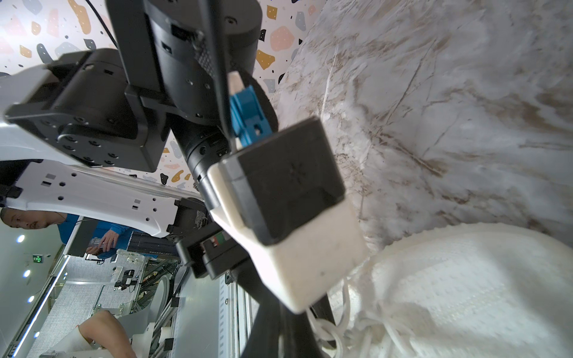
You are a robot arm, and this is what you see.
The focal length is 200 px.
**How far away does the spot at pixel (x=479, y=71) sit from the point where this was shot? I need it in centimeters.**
16.7 centimeters

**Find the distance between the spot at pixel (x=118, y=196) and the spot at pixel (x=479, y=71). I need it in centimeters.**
47.1 centimeters

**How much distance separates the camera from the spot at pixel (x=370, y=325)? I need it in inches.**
5.4 inches

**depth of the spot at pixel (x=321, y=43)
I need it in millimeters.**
402 millimeters

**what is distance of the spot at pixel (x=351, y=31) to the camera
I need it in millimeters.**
330 millimeters

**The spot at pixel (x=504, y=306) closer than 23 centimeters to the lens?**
yes

